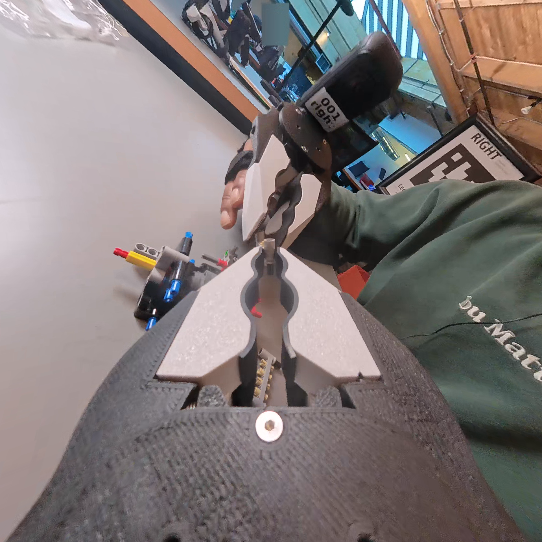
the spot at pixel column 299, row 78 depth (inches): 176
deeper object, the framed marker board at column 457, row 164 vs the spot at pixel column 298, row 232: framed marker board at column 457, row 164
depth at the spot at pixel column 74, row 303 (inches): 5
camera range to the spot at pixel column 84, row 180 (inches): 7
true distance the spot at pixel column 84, row 180 to the framed marker board at column 457, row 164 (inches): 35
depth order the spot at pixel column 365, row 334 vs the spot at pixel column 438, row 288 - farther: spot at pixel column 438, row 288
sensor-to-spot at pixel column 223, row 448 distance (inches): 2
dist the spot at pixel column 223, row 448 to the spot at pixel column 365, row 334 (inches): 2
